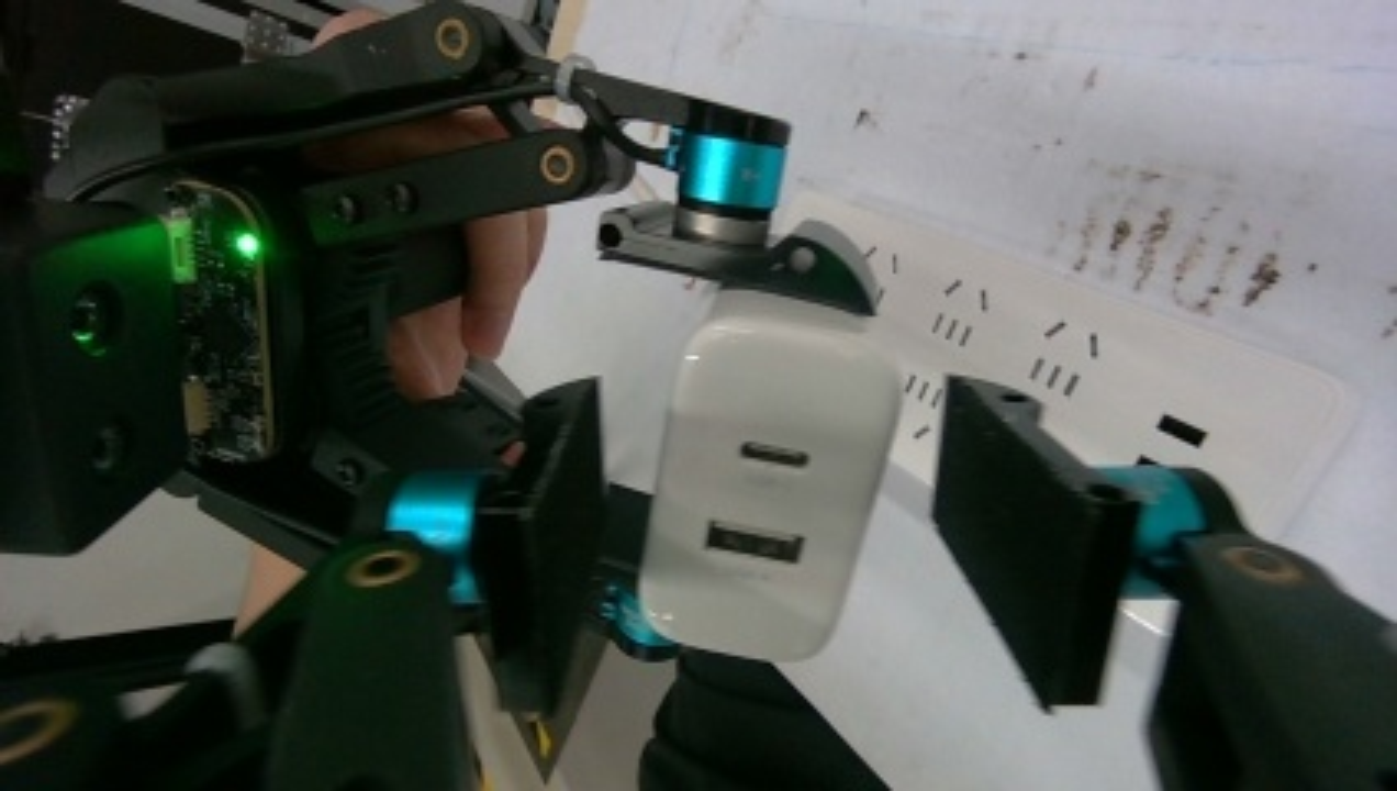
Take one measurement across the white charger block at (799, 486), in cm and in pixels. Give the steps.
Real size ≈ 3.5 cm
Opposite edges: (664, 453), (872, 504)
Size in pixels = √((872 − 664)² + (504 − 453)²) = 214 px
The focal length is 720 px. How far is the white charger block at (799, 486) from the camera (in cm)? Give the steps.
Distance from the camera = focal length × real size ÷ size in pixels = 720 × 3.5 ÷ 214 = 11.8 cm
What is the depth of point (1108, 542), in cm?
7.2
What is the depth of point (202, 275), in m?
0.123
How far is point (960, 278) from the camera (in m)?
0.263
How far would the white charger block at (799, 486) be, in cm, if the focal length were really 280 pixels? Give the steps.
Distance from the camera = focal length × real size ÷ size in pixels = 280 × 3.5 ÷ 214 = 4.6 cm
